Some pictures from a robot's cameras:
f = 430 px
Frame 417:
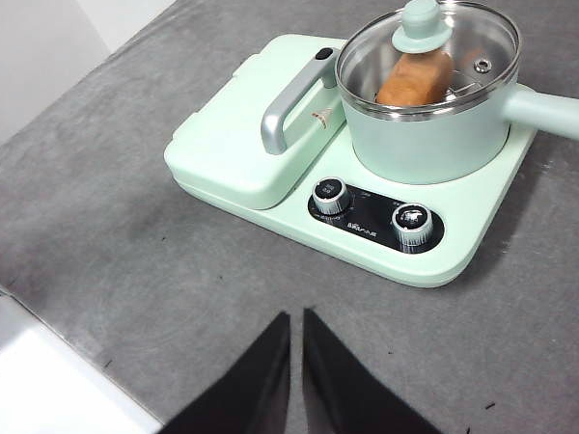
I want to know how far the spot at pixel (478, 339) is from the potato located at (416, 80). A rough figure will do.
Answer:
0.23 m
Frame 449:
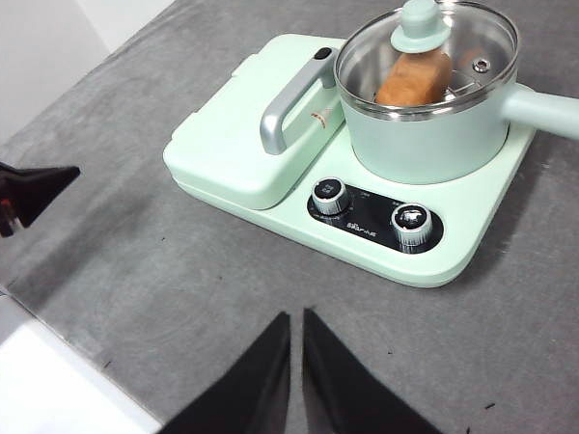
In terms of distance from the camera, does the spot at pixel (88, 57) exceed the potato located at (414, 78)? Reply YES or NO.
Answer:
YES
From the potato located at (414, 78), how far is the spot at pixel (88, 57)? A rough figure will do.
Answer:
1.42 m
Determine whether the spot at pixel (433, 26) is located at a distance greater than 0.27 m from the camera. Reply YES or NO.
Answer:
YES
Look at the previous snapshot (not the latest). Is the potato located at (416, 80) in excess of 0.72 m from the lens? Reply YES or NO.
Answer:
NO
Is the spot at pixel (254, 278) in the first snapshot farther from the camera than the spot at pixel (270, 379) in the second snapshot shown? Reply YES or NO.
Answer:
YES
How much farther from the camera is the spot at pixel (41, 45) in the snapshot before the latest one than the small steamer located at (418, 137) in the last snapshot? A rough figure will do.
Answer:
1.01 m
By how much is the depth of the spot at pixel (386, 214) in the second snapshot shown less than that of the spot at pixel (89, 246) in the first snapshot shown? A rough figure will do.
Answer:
0.18 m
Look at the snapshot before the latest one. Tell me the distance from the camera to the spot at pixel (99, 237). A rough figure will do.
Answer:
0.58 m
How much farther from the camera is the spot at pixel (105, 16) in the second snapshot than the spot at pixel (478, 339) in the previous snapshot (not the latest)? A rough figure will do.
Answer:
1.02 m
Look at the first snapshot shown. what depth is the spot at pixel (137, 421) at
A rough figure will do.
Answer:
0.41 m
